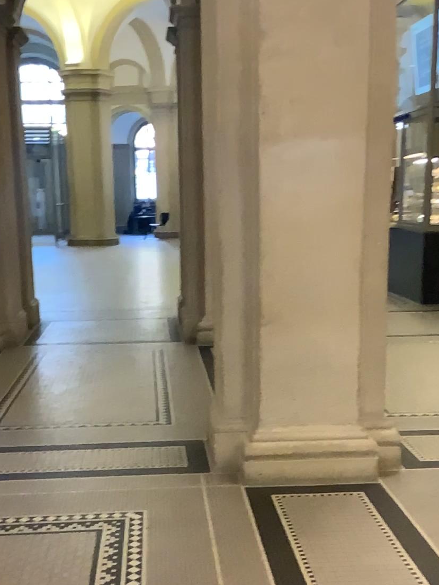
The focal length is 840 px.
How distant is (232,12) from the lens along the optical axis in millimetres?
4279

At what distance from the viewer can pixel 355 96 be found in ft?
13.8

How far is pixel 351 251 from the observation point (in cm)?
429

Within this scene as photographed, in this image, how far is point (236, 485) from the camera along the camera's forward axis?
14.0 ft

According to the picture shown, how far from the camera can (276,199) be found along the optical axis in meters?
4.24

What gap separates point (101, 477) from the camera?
4382 millimetres

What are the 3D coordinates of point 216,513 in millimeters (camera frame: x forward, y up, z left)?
(3895, -1034, 13)

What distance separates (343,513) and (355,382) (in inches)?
30.8

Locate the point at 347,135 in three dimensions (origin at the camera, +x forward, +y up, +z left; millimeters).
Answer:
(4215, 766, -629)

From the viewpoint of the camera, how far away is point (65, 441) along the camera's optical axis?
15.8 feet

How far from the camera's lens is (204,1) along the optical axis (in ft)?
14.5

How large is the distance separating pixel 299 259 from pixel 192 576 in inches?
68.1

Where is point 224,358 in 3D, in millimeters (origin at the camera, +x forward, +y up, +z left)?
(4666, -366, -28)

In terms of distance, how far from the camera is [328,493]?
4.16 m
